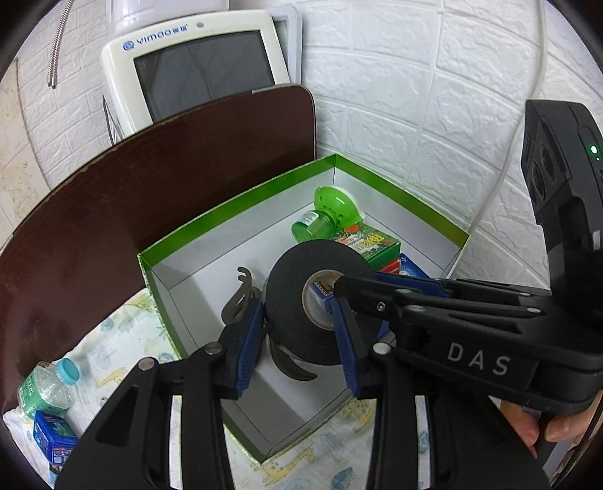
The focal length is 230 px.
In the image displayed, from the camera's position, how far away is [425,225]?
9.43 inches

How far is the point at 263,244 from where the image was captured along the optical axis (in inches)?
10.70

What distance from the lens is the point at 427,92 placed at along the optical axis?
6.64 inches

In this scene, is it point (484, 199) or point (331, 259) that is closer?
point (331, 259)

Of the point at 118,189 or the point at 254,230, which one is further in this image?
the point at 254,230

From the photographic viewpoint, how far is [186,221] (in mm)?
214

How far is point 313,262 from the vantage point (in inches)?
5.15

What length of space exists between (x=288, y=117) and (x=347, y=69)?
9.6 cm

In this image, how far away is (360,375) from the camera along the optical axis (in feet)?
0.214

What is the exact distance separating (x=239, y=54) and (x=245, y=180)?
15.6 centimetres

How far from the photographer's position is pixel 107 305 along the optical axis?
0.576ft

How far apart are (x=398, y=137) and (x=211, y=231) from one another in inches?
9.15

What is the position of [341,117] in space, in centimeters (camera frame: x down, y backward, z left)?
(-16.8, -26.4, -5.0)

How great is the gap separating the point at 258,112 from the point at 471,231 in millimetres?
272

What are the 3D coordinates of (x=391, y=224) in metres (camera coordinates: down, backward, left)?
(-0.028, -0.283, -0.114)

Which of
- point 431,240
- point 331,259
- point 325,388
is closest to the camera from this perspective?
point 331,259

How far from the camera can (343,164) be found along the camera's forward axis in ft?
0.950

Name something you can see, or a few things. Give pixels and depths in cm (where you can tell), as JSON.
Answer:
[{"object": "black tape roll", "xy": [286, 286], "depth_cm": 12.1}, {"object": "brown tabletop", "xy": [150, 188], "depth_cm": 16.6}, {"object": "patterned cloth", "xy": [124, 357], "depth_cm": 17.1}, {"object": "green-rimmed white box", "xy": [241, 203], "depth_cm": 23.6}, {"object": "clear bottle", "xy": [45, 388]}, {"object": "small blue box", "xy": [52, 441]}]
